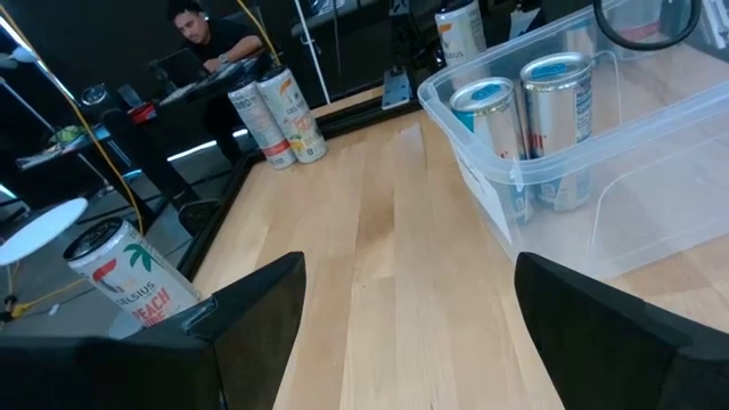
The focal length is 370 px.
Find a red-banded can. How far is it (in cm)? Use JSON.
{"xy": [246, 98], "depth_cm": 57.4}
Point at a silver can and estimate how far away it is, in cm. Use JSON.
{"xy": [558, 74], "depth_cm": 28.1}
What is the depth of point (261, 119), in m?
0.595
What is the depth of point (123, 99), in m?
2.085
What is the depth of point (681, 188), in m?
0.233
